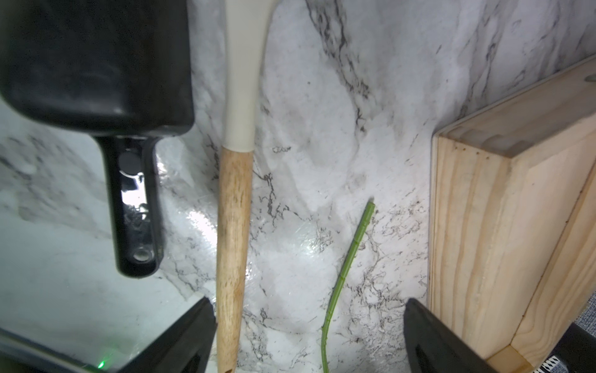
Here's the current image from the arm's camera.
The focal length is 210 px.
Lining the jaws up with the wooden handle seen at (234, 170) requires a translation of thirty-three millimetres left and fifty-two millimetres up.
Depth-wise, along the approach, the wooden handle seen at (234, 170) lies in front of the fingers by twenty-nine millimetres.
